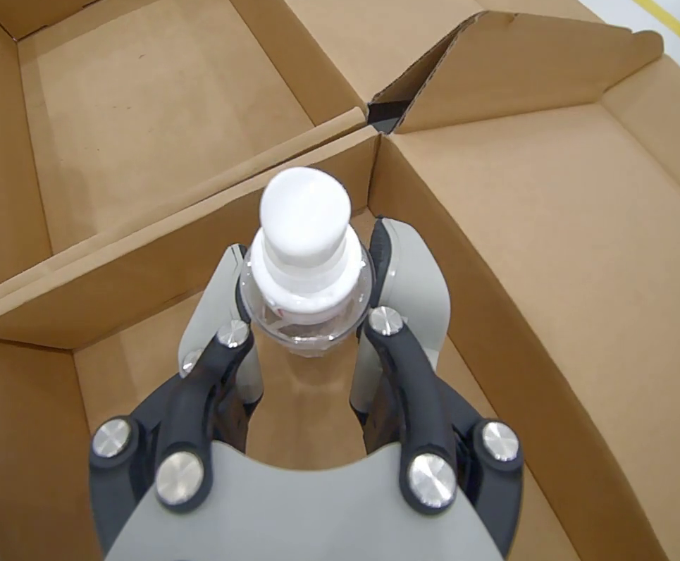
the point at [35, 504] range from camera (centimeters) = 13.5
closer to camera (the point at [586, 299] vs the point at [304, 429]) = point at [586, 299]
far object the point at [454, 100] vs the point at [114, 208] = point at [114, 208]
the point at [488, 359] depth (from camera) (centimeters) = 16.6
